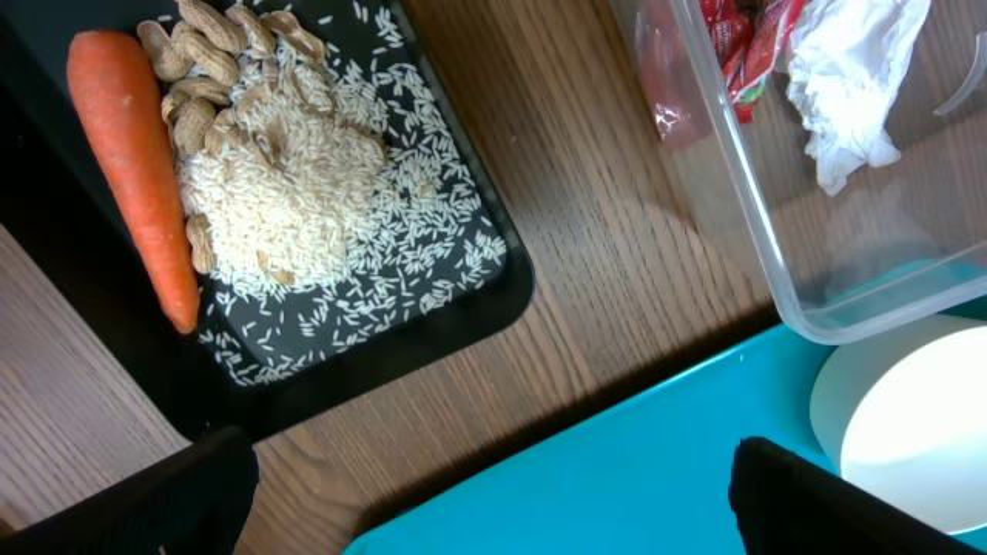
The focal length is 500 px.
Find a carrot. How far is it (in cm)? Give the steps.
Pixel: (138, 170)
Edges: (92, 32), (198, 313)
Apparent size = √((198 - 92)² + (313 - 32)²) = 300 px
Actual size ≈ 12.6 cm
Depth = focal length × actual size / apparent size = 500 × 12.6 / 300 = 21.0 cm
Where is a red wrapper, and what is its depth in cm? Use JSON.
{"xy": [737, 45], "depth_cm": 20.7}
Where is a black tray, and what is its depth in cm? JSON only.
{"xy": [480, 293], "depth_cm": 25.9}
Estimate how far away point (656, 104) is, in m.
0.23
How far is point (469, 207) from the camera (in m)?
0.25
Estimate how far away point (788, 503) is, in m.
0.08
